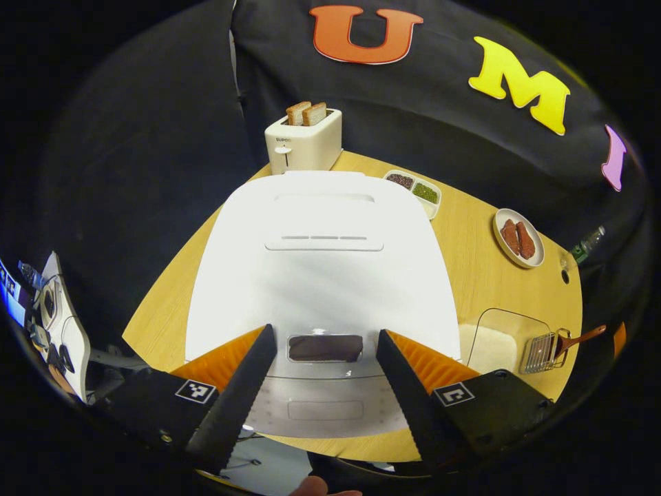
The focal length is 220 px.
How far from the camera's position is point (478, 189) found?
1.920ft

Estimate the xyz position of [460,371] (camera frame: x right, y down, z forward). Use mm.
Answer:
(70, 75, 85)

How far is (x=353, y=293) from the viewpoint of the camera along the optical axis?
166 mm

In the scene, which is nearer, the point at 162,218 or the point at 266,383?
the point at 266,383

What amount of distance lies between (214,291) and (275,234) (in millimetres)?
78

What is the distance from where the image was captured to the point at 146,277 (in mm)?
631

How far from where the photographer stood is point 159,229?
23.80 inches

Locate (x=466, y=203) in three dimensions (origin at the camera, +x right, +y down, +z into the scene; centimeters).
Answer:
(36.6, -13.8, 50.2)

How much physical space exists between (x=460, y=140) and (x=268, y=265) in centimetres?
64.7

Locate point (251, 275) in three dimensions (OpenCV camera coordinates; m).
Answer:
(-0.064, 0.026, 0.170)

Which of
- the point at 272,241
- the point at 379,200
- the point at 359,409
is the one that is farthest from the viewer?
the point at 379,200

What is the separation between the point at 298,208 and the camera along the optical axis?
211mm

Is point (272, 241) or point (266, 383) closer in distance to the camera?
point (266, 383)

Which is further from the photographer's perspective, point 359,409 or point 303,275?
point 303,275

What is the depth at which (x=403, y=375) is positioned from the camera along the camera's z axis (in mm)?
98

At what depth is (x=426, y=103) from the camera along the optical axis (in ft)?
1.437

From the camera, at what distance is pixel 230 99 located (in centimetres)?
50.6

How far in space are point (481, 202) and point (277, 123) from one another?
583 mm

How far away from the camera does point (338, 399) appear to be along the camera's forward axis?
0.395 ft

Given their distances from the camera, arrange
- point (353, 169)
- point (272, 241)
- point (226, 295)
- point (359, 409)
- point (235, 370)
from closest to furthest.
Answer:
point (235, 370) < point (359, 409) < point (226, 295) < point (272, 241) < point (353, 169)

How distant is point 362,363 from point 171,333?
1.129ft

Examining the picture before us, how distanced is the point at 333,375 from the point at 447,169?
0.696 metres

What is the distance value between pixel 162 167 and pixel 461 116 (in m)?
0.895
